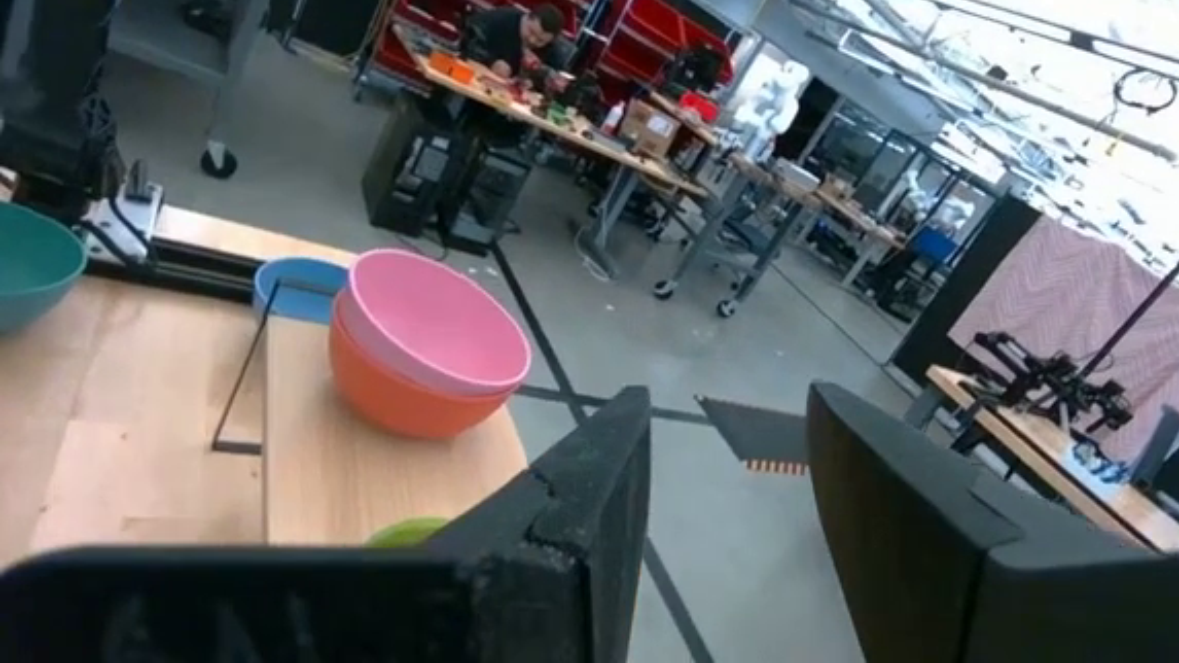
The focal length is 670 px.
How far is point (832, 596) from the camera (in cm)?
236.3
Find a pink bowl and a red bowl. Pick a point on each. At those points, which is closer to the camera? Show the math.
Pink bowl: pixel (433, 326), depth ≈ 55.3 cm
Red bowl: pixel (408, 408), depth ≈ 46.0 cm
Depths: 46.0 < 55.3
Answer: red bowl
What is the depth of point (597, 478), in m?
0.072
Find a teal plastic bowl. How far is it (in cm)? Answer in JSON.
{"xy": [44, 252], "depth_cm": 59.7}
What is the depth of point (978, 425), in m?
2.366
